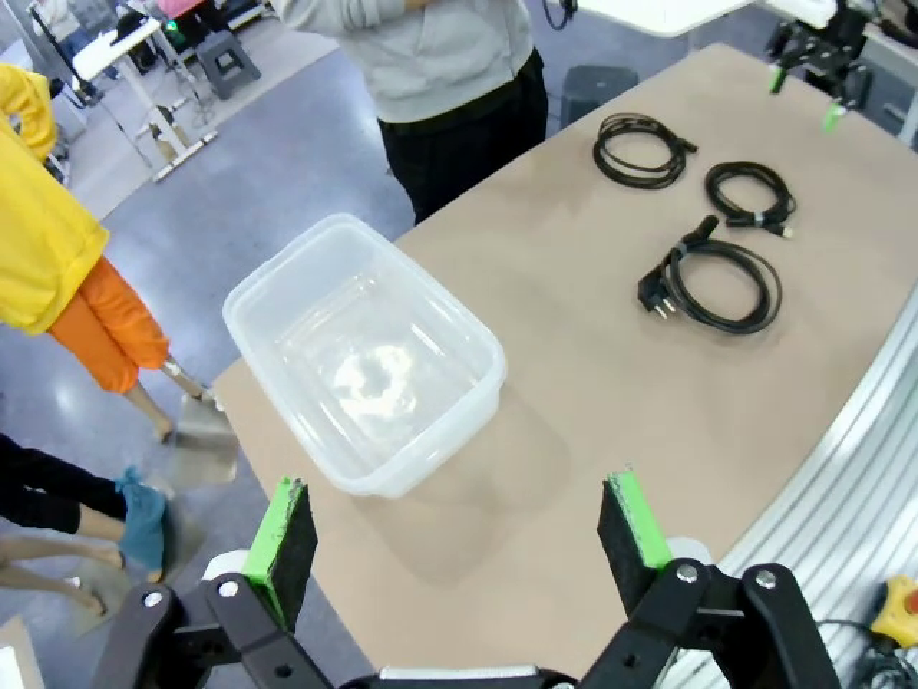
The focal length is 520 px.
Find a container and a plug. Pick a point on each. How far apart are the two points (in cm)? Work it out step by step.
Container: at (380, 372), depth ≈ 63.9 cm
Plug: at (651, 287), depth ≈ 59.4 cm
Difference in the image plane ≈ 34.4 cm
Depth difference = 63.9 - 59.4 = 4.5 cm
Total distance = sqrt(difference in the image plane^2 + depth difference^2) = sqrt(34.4^2 + 4.5^2) = 34.7 cm
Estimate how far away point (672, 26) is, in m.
0.96
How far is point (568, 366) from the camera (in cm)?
59.7
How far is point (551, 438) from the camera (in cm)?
55.9
